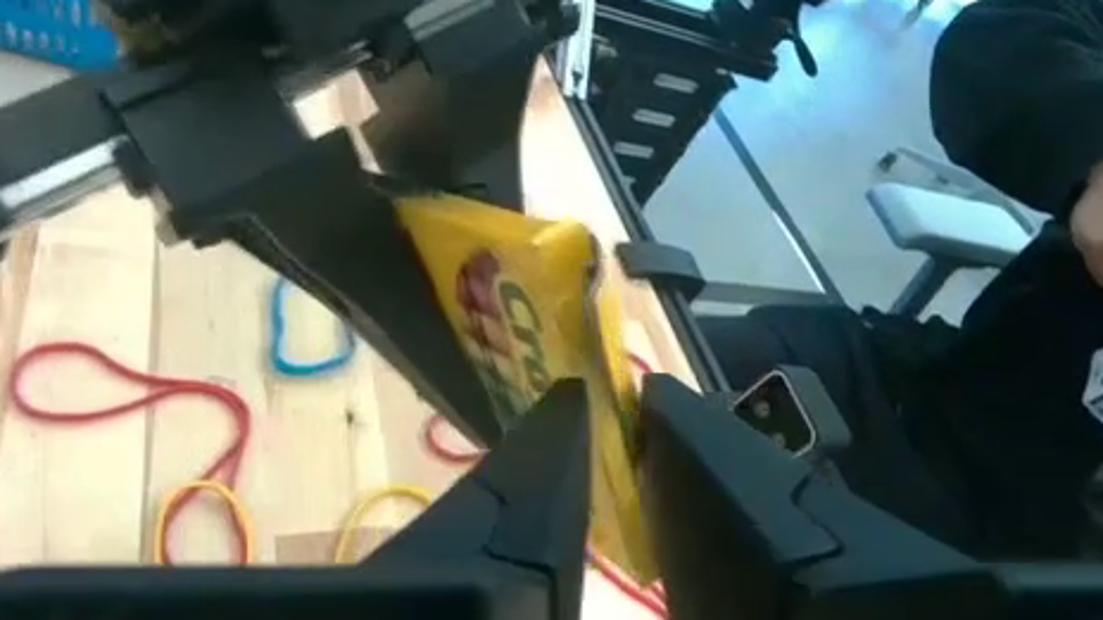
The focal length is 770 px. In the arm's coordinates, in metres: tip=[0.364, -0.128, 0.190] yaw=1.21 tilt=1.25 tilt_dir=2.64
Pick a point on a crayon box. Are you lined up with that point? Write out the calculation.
Crayon box: at (612, 433)
Spot straight below the gripper: below the image
Offset right in the image ~ -0.001 m
Offset up in the image ~ -0.004 m
Image right, in the arm's axes = (cos(yaw), sin(yaw)) = (cos(1.21), sin(1.21)) = (0.353, 0.936)
Image up, in the arm's axes = (-sin(yaw), cos(yaw)) = (-0.936, 0.353)
Move = offset right * image right + offset up * image up = -0.001 * (0.353, 0.936) + (-0.004) * (-0.936, 0.353) = (0.003, -0.002) m
New position = tip + move = (0.364, -0.128) + (0.003, -0.002) = (0.367, -0.130) m
Length of the move = sqrt(0.003**2 + (-0.002)**2) = 0.004 m
Lined up (within 0.02 m)? 0.004 < 0.02, so yes
